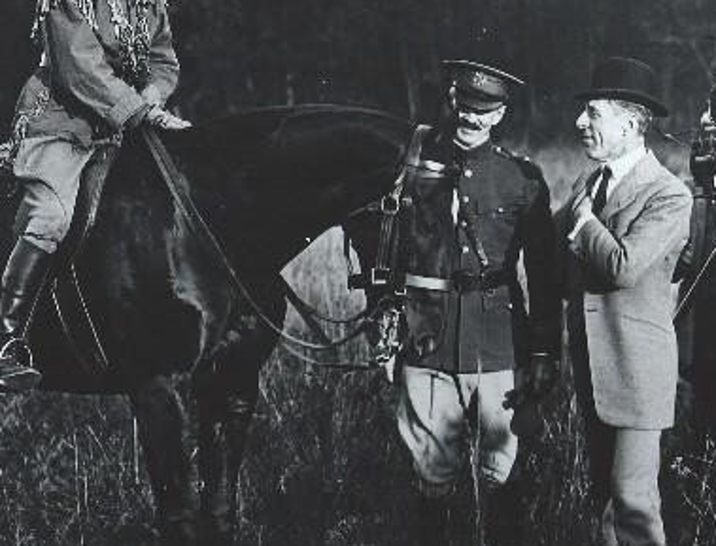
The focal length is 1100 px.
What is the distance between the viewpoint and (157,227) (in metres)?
4.16

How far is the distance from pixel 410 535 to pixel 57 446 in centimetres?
220

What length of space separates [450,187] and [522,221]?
503 millimetres

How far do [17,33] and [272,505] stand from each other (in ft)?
13.1

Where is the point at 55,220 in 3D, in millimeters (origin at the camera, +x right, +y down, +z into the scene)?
(-1141, -200, 4220)

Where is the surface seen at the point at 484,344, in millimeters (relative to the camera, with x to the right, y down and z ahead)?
(483, 274, 4181)

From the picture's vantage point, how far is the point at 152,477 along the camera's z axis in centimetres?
417

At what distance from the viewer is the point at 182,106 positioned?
9.42 m

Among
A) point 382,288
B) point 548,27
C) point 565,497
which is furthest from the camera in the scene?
point 548,27

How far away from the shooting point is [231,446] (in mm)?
4396

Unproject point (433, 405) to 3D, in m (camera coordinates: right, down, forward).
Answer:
(0.29, 0.51, 4.25)

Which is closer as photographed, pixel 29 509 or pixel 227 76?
pixel 29 509

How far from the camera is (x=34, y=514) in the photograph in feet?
18.2

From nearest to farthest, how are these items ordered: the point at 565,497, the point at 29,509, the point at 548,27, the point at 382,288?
the point at 382,288 → the point at 565,497 → the point at 29,509 → the point at 548,27

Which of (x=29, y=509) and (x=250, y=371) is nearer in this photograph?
(x=250, y=371)

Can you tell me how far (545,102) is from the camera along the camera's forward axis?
8781 mm

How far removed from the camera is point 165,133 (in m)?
4.28

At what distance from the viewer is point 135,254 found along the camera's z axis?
4.18 meters

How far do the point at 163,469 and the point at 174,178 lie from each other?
1087 millimetres

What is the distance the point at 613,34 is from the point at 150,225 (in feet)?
14.1

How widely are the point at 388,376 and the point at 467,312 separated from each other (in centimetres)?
40

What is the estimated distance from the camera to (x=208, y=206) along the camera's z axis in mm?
4167

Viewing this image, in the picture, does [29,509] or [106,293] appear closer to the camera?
[106,293]
